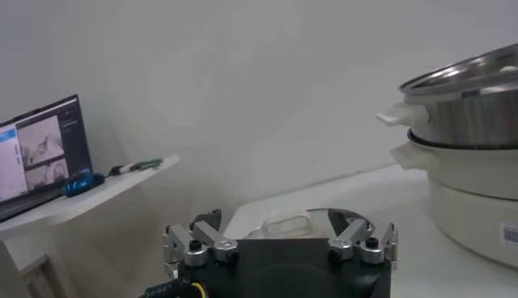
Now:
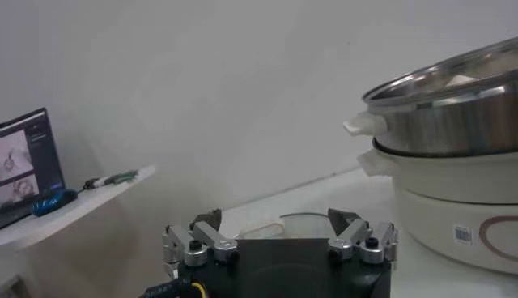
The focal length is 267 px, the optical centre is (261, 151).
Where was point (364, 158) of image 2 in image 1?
[398, 151]
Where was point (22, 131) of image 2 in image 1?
[55, 117]
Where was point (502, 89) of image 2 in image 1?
out of view
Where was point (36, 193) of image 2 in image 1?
[66, 176]
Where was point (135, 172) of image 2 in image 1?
[160, 159]
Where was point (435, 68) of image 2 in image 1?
[481, 59]
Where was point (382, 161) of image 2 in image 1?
[419, 154]
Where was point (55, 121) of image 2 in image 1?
[85, 109]
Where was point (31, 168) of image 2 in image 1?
[61, 152]
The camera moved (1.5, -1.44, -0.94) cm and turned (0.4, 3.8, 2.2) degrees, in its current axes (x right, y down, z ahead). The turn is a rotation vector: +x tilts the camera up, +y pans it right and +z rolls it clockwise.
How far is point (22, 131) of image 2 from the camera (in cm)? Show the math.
Same point in image 1: (55, 117)
Lens distortion: small
With the camera's turn undone = (55, 117) rotated by (-0.4, -3.8, -2.2) degrees = (24, 126)
Parallax in y = 126 - 131 = -5 px, too small to triangulate
Depth by eye ~ 71.5 cm
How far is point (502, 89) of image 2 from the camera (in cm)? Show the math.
Same point in image 1: out of view, so can't triangulate
Depth by eye ~ 22.3 cm
